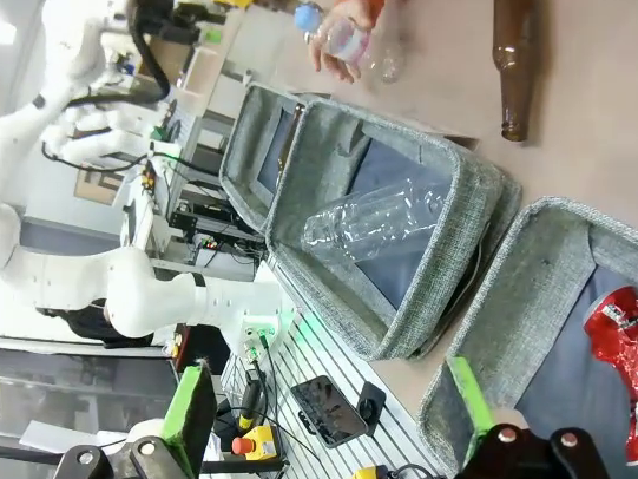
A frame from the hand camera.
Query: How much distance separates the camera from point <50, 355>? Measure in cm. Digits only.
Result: 306
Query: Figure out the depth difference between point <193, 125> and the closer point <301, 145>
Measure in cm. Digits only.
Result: 159
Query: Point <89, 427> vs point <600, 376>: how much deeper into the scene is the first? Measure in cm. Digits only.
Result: 256
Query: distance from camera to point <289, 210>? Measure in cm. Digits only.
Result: 61
